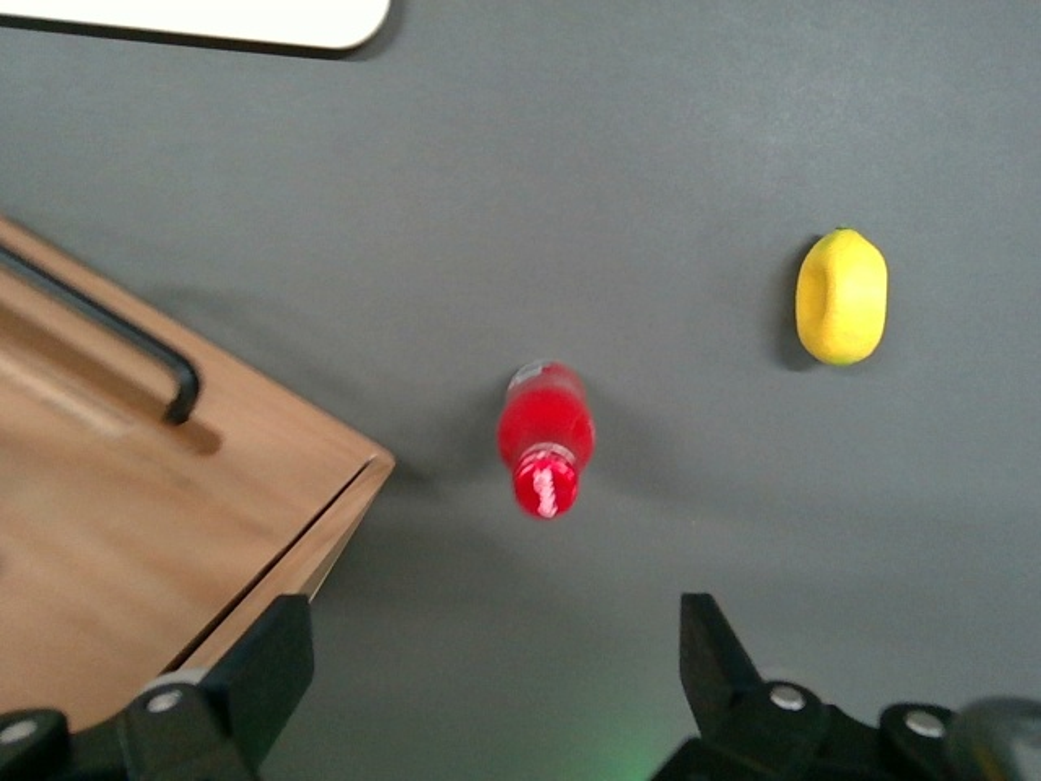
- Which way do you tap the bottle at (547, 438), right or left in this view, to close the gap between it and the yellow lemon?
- right
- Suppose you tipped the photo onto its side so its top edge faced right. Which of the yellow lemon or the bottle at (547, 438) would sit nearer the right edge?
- the yellow lemon
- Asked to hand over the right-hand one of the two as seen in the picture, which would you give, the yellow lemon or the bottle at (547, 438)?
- the yellow lemon
